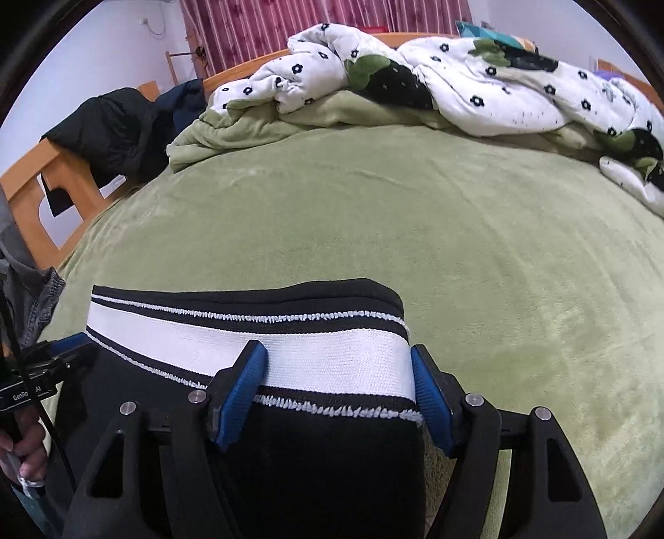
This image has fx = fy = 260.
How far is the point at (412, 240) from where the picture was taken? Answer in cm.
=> Looks like 20.9 cm.
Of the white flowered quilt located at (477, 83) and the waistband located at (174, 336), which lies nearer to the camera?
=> The waistband is closer.
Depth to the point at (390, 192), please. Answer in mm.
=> About 268 mm from the camera.
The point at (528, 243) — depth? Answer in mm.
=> It's roughly 184 mm from the lens.
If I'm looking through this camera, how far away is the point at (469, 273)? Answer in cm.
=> About 17.6 cm.
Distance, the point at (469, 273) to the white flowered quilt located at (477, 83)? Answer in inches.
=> Best guess: 17.0 in.
